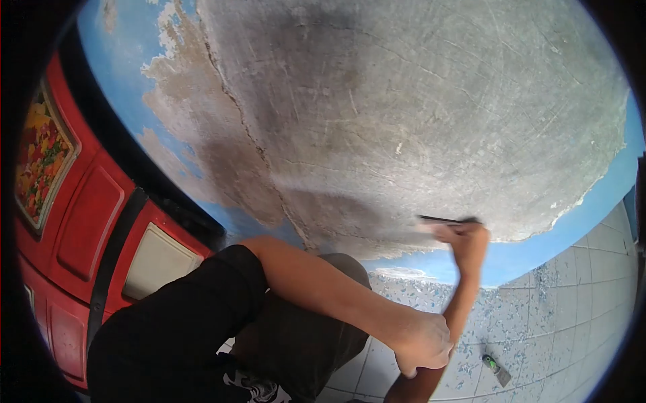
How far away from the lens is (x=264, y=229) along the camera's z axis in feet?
1.89

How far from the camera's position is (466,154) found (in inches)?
7.27

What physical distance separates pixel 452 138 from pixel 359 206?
7.70 inches

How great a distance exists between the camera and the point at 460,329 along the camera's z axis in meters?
0.23

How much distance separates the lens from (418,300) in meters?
0.57

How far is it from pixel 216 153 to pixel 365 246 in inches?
14.88

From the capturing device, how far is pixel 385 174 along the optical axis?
0.25m

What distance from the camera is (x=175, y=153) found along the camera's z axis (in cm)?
34.7

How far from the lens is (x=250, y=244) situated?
253mm

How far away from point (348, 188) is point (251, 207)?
27.8 centimetres

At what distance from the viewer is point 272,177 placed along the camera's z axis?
33.5 cm

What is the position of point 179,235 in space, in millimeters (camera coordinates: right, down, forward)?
(-475, 97, 507)

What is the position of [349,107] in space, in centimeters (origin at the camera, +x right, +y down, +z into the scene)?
(1.5, -9.3, 18.4)

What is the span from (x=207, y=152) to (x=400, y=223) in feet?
1.21

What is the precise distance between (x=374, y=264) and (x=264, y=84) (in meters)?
0.54

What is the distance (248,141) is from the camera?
0.27 meters

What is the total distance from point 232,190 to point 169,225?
12.11 inches

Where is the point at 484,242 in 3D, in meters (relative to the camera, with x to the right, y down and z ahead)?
(0.234, 0.059, 0.257)
